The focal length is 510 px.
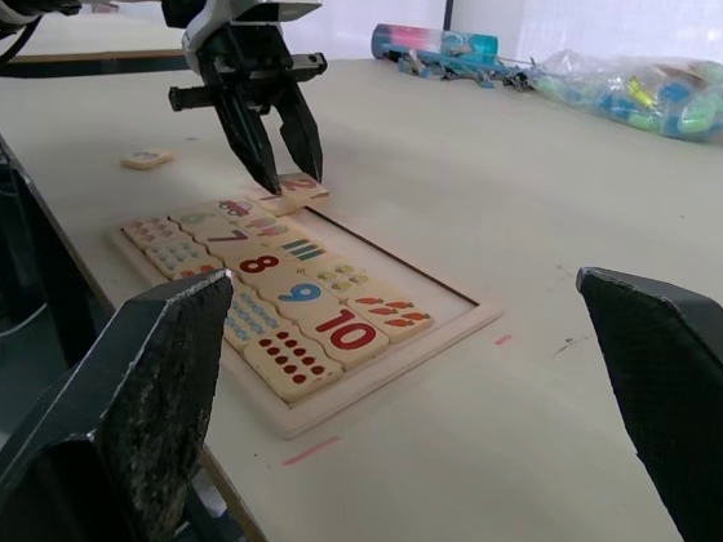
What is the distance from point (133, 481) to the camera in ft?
0.20

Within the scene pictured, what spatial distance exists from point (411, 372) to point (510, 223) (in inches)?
6.90

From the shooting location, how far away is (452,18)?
1103 mm

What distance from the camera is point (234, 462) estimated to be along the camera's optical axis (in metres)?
0.17

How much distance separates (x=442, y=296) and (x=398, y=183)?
0.529ft

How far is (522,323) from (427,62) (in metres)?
0.74

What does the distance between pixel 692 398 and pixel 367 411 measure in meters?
0.14

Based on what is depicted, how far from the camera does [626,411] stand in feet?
0.29

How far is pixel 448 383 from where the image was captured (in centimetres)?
21.4

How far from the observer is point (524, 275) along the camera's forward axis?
295 mm

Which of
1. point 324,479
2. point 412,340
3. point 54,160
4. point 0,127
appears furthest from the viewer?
point 0,127

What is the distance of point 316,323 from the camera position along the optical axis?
0.23 m

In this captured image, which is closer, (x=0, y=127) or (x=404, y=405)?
(x=404, y=405)

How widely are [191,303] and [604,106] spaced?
27.57 inches

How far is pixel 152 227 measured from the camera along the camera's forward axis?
0.31m

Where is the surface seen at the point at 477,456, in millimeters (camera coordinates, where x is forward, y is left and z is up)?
(183, -41, -66)

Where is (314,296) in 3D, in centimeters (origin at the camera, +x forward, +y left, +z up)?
(25.4, 2.4, -1.3)

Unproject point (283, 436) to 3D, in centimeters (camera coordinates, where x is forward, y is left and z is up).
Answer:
(18.5, 2.9, -6.0)

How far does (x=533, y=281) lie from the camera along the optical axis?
11.35 inches

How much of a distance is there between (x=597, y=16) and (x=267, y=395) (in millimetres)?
965

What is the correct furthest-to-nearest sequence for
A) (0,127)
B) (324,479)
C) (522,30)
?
(522,30) > (0,127) > (324,479)

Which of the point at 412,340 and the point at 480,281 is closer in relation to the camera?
the point at 412,340

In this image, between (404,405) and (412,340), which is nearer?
(404,405)
